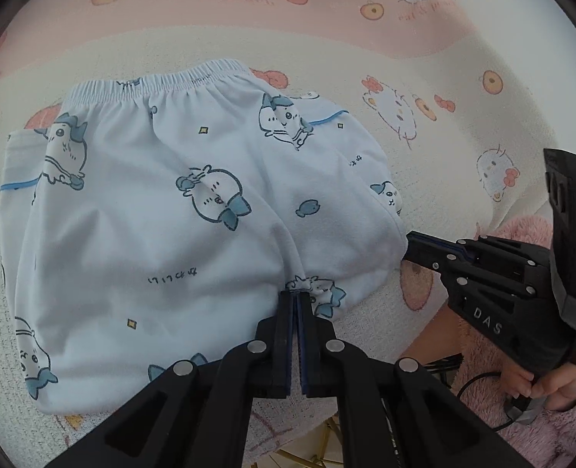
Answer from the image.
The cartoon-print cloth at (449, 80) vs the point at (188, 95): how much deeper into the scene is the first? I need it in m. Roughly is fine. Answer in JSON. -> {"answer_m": 0.23}
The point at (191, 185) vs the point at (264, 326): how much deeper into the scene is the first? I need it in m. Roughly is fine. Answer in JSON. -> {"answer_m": 0.02}
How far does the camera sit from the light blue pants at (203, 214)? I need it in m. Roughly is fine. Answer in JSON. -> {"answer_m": 0.11}
